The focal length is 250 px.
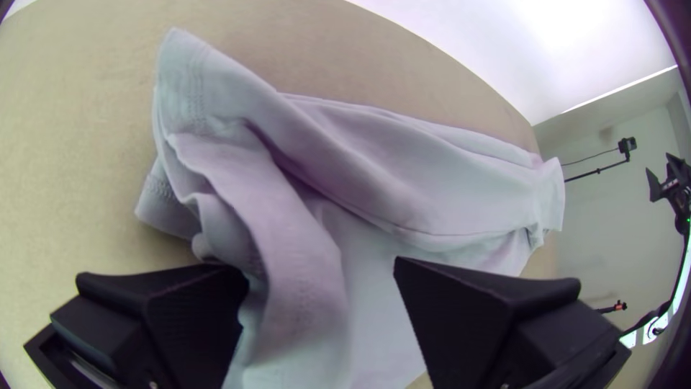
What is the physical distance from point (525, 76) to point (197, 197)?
67.6cm

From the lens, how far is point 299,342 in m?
0.093

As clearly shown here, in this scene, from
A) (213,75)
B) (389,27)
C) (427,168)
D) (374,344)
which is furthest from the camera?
(389,27)

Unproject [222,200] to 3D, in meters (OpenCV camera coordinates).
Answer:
(-0.039, 0.001, 0.084)

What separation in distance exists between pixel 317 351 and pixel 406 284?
5.1 centimetres

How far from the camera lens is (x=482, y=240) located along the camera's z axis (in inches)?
7.59

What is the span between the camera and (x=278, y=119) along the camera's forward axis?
0.104 meters

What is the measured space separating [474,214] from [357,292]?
12.7 cm

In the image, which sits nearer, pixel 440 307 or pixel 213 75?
pixel 440 307

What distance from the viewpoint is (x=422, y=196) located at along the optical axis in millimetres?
154

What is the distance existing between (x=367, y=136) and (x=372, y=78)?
0.242 feet

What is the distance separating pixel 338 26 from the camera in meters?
0.179

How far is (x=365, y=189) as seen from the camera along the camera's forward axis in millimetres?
128

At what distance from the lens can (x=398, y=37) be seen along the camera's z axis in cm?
22.4

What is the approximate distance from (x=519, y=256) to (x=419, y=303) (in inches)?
10.68

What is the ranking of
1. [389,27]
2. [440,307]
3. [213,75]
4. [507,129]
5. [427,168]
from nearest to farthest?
[440,307], [213,75], [427,168], [389,27], [507,129]

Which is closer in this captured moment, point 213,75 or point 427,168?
point 213,75

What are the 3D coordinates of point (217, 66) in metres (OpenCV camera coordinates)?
(-0.050, -0.058, 0.092)

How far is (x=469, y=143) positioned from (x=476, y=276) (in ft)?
0.670

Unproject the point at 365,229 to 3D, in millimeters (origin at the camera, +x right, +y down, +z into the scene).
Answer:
(19, 17, 135)

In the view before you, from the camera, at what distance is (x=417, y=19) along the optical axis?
0.259 m

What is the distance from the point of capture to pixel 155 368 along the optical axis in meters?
0.036

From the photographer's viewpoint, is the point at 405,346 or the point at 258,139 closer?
the point at 258,139
